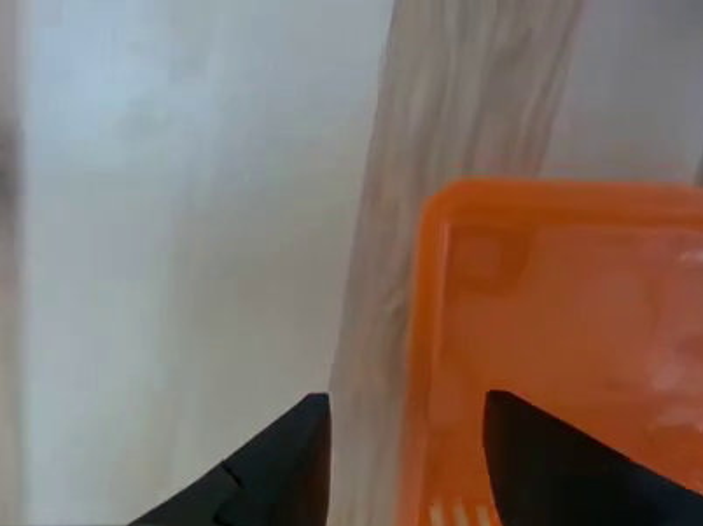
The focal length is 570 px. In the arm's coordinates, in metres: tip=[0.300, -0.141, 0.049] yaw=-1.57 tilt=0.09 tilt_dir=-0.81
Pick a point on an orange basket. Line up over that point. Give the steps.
Orange basket: pixel (686, 313)
Spot straight below the gripper: (377, 329)
Offset right in the image: about 0.091 m
Offset up in the image: about 0.004 m
Image right, in the arm's axes = (cos(yaw), sin(yaw)) = (cos(-1.57), sin(-1.57)) = (0.001, -1.000)
Image up, in the arm's axes = (-sin(yaw), cos(yaw)) = (1.000, 0.001)
Move = offset right * image right + offset up * image up = 0.091 * (0.001, -1.000) + 0.004 * (1.000, 0.001) = (0.004, -0.091) m
New position = tip + move = (0.300, -0.141) + (0.004, -0.091) = (0.304, -0.232) m
Length of the move = sqrt(0.004^2 + (-0.091)^2) = 0.091 m
Lined up before moving (within 0.02 m)? 0.091 >= 0.02, so no
